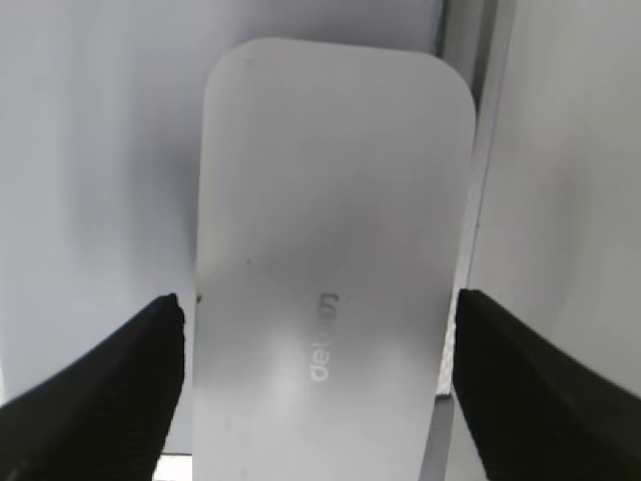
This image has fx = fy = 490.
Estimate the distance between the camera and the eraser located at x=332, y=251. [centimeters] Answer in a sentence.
It's about 12.3 cm away.
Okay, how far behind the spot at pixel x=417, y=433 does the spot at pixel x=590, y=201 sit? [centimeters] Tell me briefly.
Roughly 2.8 cm farther from the camera.
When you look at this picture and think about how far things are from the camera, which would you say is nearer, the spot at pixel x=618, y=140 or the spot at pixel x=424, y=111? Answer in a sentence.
The closer one is the spot at pixel x=424, y=111.
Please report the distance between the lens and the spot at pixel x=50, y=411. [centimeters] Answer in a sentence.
The depth is 7.1 cm.
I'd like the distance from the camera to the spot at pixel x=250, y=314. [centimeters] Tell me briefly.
Depth: 12.5 cm.
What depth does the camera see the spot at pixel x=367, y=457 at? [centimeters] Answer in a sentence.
That's 13.9 cm.
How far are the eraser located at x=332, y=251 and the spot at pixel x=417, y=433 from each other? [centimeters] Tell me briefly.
Best guess: 5.9 cm.
